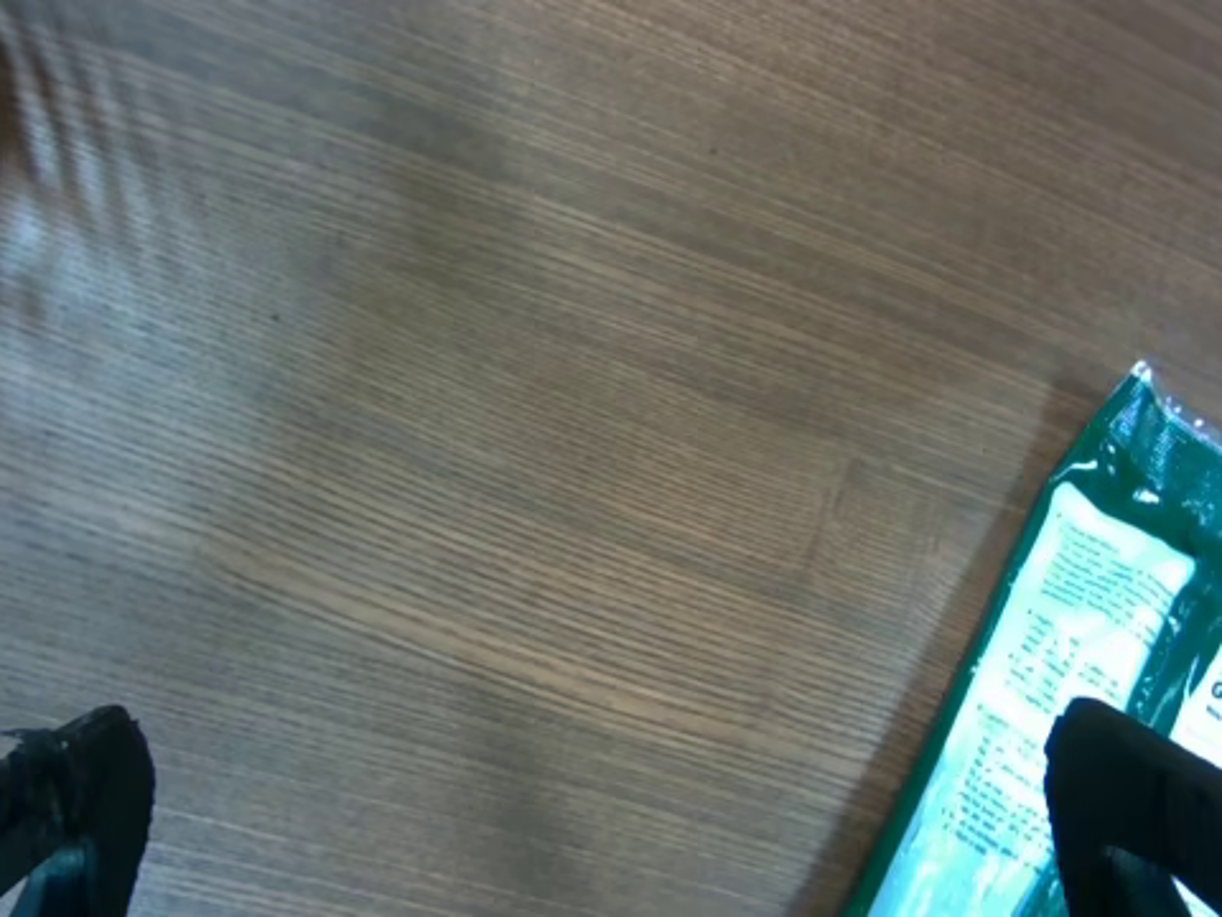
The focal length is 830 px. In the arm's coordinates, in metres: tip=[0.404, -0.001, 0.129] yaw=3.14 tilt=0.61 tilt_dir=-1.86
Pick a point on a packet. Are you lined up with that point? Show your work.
Packet: at (1202, 607)
Going straight down, the gripper lands at: (517, 640)
Offset right in the image ≈ 0.221 m
Offset up in the image ≈ 0.008 m
Image right, in the arm's axes = (cos(yaw), sin(yaw)) = (cos(3.14), sin(3.14)) = (-1.000, 0.002)
Image up, in the arm's axes = (-sin(yaw), cos(yaw)) = (-0.002, -1.000)
Move = offset right × image right + offset up × image up = 0.221 × (-1.000, 0.002) + 0.008 × (-0.002, -1.000) = (-0.221, -0.008) m
New position = tip + move = (0.404, -0.001) + (-0.221, -0.008) = (0.183, -0.009) m
Distance to move = √((-0.221)² + (-0.008)²) = 0.221 m
Lined up (within 0.02 m)? 0.221 ≥ 0.02, so no
